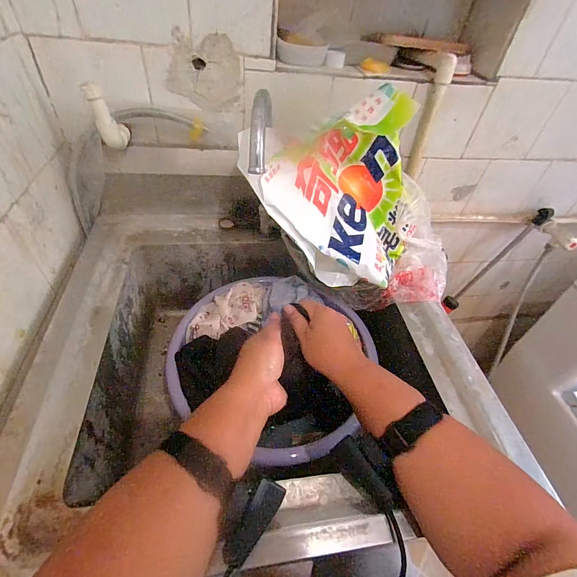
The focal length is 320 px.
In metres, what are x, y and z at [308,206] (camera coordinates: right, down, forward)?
(0.031, -0.129, 0.511)

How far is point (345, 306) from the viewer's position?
1.953 ft

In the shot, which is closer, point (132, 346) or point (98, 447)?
point (98, 447)

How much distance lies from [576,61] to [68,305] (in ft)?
2.959

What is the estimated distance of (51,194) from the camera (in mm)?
511

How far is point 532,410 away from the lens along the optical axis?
91.2 centimetres

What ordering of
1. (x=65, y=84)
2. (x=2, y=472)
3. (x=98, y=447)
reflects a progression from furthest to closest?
(x=65, y=84), (x=98, y=447), (x=2, y=472)

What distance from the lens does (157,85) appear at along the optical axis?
1.692 ft

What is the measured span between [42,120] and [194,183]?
0.238m

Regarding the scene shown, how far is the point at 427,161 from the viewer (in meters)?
0.651

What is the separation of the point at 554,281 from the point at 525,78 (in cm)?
49.1

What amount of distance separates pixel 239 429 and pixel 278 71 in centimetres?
53.1

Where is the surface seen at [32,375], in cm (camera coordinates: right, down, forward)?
(-30.4, 10.4, 38.3)

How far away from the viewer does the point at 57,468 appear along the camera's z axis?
0.331 metres

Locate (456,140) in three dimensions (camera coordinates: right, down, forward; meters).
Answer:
(0.328, -0.288, 0.628)

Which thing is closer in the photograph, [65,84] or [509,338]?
[65,84]

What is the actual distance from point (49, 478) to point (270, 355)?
0.826ft

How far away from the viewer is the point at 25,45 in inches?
17.61

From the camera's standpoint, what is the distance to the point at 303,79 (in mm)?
539

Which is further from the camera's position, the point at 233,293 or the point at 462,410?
the point at 233,293

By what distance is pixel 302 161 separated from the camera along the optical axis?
19.83 inches

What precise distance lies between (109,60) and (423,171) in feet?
1.921

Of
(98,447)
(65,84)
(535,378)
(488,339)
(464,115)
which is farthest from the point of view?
(488,339)
